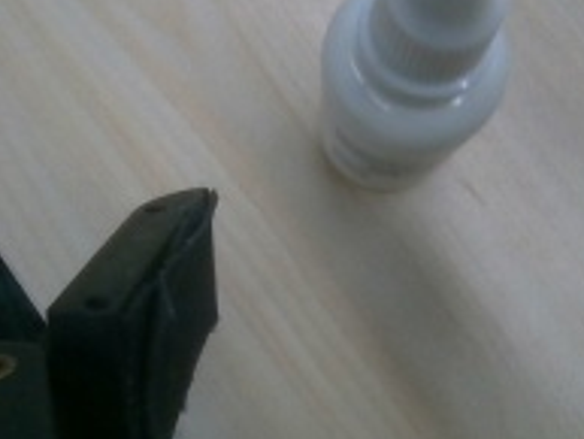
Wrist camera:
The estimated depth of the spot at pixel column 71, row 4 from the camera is 15.7 centimeters.
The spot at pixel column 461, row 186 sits 15.1 centimeters from the camera.
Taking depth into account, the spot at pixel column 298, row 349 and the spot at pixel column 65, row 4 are 9.7 centimeters apart.
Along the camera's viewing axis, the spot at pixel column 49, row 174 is 15.4 centimeters out.
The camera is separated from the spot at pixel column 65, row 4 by 15.7 centimeters.
